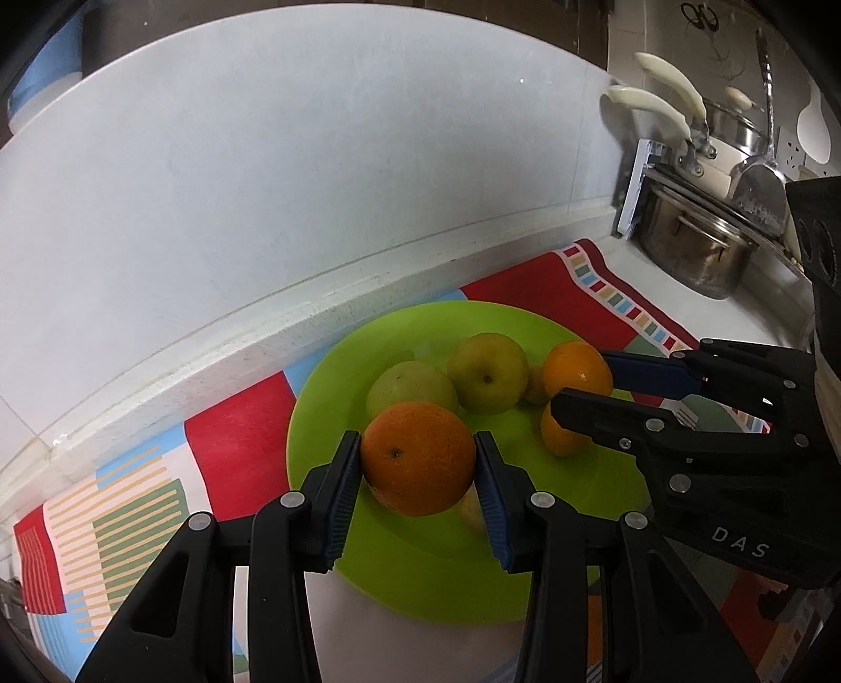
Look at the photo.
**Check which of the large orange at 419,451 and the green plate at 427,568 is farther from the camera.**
The green plate is farther.

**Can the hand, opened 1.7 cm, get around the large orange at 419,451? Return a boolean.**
false

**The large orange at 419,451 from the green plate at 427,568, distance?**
About 7.9 cm apart.

